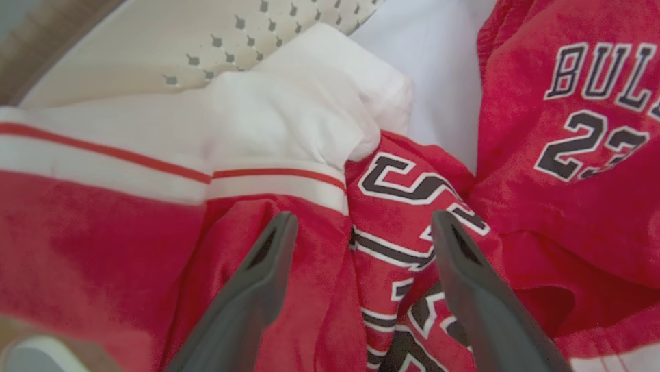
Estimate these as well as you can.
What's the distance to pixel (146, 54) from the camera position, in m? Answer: 0.130 m
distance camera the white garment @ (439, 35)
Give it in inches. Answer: 7.7 in
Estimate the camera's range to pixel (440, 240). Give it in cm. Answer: 9.0 cm
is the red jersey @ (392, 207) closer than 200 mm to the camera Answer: yep
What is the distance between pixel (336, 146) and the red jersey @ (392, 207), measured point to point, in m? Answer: 0.039 m
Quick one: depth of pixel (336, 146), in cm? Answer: 15.9 cm
